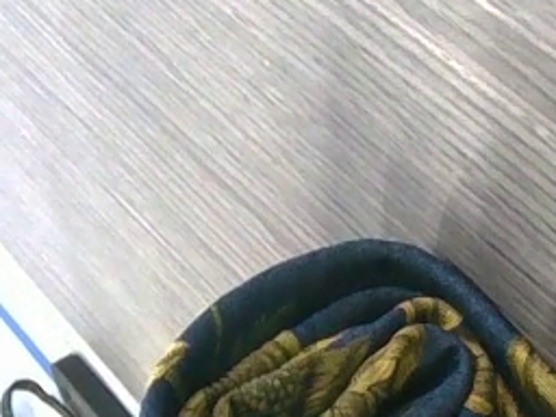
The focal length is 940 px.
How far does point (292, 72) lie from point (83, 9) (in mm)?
73

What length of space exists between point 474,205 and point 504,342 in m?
0.020

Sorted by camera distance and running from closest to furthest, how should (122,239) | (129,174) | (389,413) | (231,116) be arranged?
1. (389,413)
2. (231,116)
3. (129,174)
4. (122,239)

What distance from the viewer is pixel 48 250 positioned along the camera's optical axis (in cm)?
33.8

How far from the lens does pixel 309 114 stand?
0.150 m

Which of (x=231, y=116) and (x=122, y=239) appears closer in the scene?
(x=231, y=116)

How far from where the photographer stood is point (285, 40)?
14.6 centimetres

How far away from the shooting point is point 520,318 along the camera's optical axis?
126 millimetres

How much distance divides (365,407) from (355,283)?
0.022 meters

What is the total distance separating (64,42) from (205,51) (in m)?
0.066

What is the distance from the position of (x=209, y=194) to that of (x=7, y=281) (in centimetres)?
24.4

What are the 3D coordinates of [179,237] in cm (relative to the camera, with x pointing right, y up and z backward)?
(-2.2, -0.7, -22.6)

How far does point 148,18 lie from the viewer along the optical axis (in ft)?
0.599

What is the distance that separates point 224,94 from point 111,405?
0.217 m

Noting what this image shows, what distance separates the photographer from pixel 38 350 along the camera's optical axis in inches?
17.20

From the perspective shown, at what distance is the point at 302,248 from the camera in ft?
0.570

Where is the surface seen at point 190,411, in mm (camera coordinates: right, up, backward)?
(-11, -27, -125)

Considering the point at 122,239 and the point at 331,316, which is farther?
the point at 122,239

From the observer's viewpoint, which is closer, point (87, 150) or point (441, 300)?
point (441, 300)

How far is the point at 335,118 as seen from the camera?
0.472 feet

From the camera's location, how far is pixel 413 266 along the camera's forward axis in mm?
135

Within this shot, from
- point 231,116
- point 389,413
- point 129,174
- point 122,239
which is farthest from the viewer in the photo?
point 122,239

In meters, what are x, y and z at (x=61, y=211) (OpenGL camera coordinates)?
(-0.062, -0.002, -0.298)
